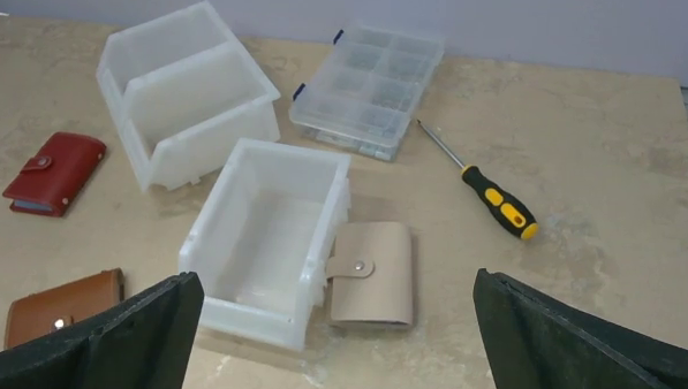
Which of the two, the point at (164,365) or the point at (363,242), is further from the camera? -> The point at (363,242).
I want to know how far the point at (541,88) is from the camera. -> 25.0 inches.
Depth ordering question: the point at (644,379) in front of the point at (420,27) relative to the camera? -> Yep.
